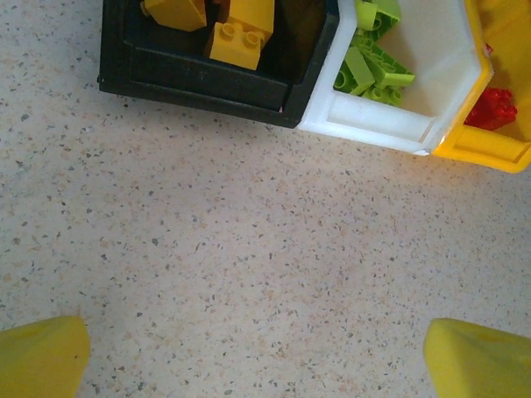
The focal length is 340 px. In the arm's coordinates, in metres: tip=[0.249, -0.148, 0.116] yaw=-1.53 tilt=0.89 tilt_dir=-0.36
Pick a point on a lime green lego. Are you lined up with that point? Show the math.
Lime green lego: pixel (354, 78)
Spot straight below the gripper: (171, 328)
Offset right in the picture ≈ 0.110 m
Offset up in the picture ≈ 0.173 m
Picture right, in the arm's axes = (cos(yaw), sin(yaw)) = (cos(-1.53), sin(-1.53)) = (0.041, -0.999)
Picture up, in the arm's axes = (-sin(yaw), cos(yaw)) = (0.999, 0.041)
Move = offset right * picture right + offset up * picture up = 0.110 * (0.041, -0.999) + 0.173 * (0.999, 0.041) = (0.177, -0.103) m
Target = tip + move = (0.249, -0.148) + (0.177, -0.103) = (0.426, -0.251) m
Length of the move = sqrt(0.177^2 + (-0.103)^2) = 0.205 m
Lined up (within 0.02 m)? 0.205 >= 0.02, so no
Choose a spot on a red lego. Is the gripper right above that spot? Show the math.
Red lego: pixel (492, 111)
Spot straight below the gripper: (171, 328)
Offset right in the picture ≈ 0.262 m
Offset up in the picture ≈ 0.184 m
Picture right, in the arm's axes = (cos(yaw), sin(yaw)) = (cos(-1.53), sin(-1.53)) = (0.041, -0.999)
Picture up, in the arm's axes = (-sin(yaw), cos(yaw)) = (0.999, 0.041)
Move = offset right * picture right + offset up * picture up = 0.262 * (0.041, -0.999) + 0.184 * (0.999, 0.041) = (0.195, -0.254) m
Target = tip + move = (0.249, -0.148) + (0.195, -0.254) = (0.444, -0.402) m
Length of the move = sqrt(0.195^2 + (-0.254)^2) = 0.320 m
Lined up (within 0.02 m)? 0.320 >= 0.02, so no
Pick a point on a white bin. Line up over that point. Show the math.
White bin: pixel (430, 41)
Spot straight below the gripper: (171, 328)
Offset right in the picture ≈ 0.174 m
Offset up in the picture ≈ 0.215 m
Picture right, in the arm's axes = (cos(yaw), sin(yaw)) = (cos(-1.53), sin(-1.53)) = (0.041, -0.999)
Picture up, in the arm's axes = (-sin(yaw), cos(yaw)) = (0.999, 0.041)
Move = offset right * picture right + offset up * picture up = 0.174 * (0.041, -0.999) + 0.215 * (0.999, 0.041) = (0.222, -0.165) m
Target = tip + move = (0.249, -0.148) + (0.222, -0.165) = (0.471, -0.313) m
Length of the move = sqrt(0.222^2 + (-0.165)^2) = 0.277 m
Lined up already (within 0.02 m)? 0.277 >= 0.02, so no
